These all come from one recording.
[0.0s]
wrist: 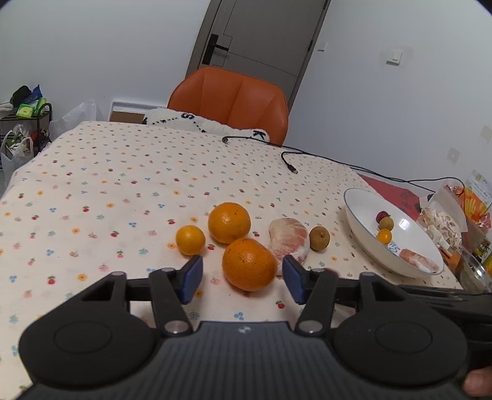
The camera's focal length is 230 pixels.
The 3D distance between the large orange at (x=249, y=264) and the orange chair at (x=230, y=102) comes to eighty-five centimetres.
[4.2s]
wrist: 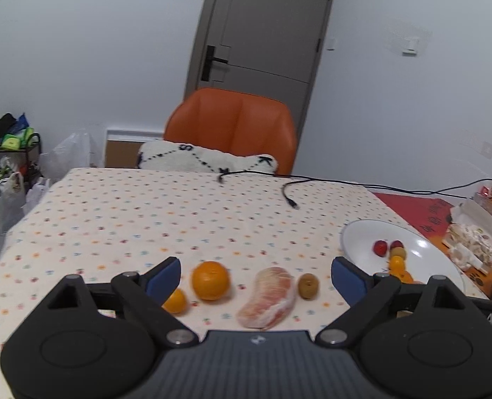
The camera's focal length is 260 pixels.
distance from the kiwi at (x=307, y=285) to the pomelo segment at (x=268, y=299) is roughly five centimetres
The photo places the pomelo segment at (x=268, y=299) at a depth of twenty-four centimetres.
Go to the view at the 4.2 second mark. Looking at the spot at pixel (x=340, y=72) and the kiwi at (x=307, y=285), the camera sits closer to the kiwi at (x=307, y=285).
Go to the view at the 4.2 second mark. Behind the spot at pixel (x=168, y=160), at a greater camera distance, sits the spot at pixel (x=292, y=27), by sixty-eight centimetres.
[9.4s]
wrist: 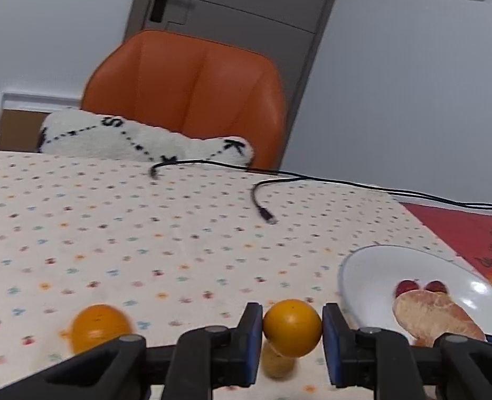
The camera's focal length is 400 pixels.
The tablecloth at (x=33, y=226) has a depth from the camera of thirty-one centimetres.
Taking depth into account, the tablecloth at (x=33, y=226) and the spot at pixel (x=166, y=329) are sixteen centimetres apart.
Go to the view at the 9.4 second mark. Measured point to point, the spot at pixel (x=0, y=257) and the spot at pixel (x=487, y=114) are one hundred thirteen centimetres apart.
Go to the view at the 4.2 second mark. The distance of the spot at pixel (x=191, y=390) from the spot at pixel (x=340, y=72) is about one hundred seventy-three centimetres.
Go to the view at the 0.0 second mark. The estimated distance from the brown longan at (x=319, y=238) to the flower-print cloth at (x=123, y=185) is twenty-three centimetres.
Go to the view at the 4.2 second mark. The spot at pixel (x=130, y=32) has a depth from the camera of one hundred twenty-five centimetres.
